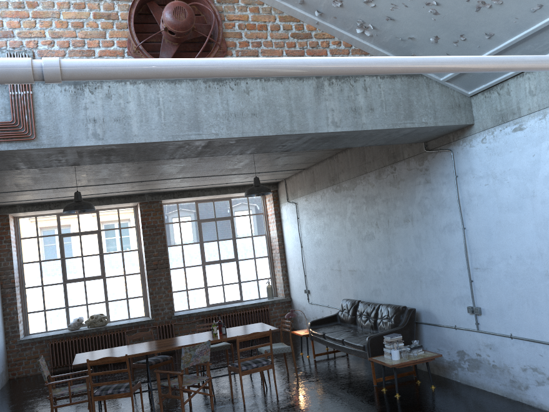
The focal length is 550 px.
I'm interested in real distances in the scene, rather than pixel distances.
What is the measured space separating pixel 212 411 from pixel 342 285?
4.32m

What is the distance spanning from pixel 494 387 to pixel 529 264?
72.1 inches

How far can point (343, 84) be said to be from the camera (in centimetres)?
642

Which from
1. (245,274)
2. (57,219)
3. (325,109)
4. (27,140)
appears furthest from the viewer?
(245,274)

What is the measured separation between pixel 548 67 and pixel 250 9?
3.84 meters

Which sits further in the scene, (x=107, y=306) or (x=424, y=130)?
(x=107, y=306)

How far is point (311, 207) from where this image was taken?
12.6m

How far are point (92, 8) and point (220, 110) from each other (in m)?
1.65

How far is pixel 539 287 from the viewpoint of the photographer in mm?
6097

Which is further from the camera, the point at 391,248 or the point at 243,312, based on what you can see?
the point at 243,312

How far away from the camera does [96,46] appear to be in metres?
5.76

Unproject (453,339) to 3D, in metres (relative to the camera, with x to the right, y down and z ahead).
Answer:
(2.53, 1.89, 7.77)

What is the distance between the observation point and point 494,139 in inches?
258

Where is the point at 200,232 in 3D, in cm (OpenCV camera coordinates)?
(-199, 70, 1491)

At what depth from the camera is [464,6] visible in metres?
5.32

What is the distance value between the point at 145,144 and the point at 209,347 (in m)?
3.44

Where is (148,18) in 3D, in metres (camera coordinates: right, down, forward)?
(-1.40, -2.08, 6.21)

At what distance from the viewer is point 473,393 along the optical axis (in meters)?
7.11

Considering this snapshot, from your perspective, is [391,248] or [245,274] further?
[245,274]

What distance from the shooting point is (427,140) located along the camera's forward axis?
25.4 ft

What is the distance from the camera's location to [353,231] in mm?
10553

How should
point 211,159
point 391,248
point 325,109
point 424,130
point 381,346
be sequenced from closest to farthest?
point 325,109
point 424,130
point 381,346
point 391,248
point 211,159

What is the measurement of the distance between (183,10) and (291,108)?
1523 millimetres
